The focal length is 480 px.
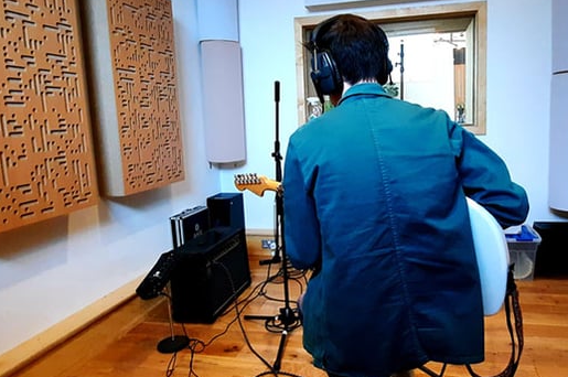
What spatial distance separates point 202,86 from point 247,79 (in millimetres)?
422

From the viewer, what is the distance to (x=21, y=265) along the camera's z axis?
2.02m

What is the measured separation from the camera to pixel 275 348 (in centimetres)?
239

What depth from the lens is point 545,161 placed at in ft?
11.6

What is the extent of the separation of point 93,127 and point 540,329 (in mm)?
2536

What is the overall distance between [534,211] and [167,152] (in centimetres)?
269

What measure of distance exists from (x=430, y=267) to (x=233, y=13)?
318 cm

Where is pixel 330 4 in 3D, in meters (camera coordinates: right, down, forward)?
(0.35, -1.40, 3.74)

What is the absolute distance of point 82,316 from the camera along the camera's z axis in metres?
2.31

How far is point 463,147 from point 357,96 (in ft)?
0.85

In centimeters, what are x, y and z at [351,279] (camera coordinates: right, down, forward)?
(14, 20, 102)

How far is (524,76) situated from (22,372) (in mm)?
3577

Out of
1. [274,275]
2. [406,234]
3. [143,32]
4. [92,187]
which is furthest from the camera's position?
[274,275]

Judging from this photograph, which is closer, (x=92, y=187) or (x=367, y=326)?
(x=367, y=326)

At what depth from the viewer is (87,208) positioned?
2.43 meters

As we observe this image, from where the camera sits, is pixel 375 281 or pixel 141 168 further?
pixel 141 168

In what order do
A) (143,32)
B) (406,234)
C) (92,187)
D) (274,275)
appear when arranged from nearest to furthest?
(406,234) < (92,187) < (143,32) < (274,275)

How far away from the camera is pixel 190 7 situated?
3606 mm

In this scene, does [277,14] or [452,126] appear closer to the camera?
[452,126]

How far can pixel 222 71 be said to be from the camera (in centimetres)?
369

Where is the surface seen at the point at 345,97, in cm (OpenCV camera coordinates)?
(14, -21, 113)

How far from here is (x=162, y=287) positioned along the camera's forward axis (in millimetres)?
2302

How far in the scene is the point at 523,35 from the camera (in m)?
3.50
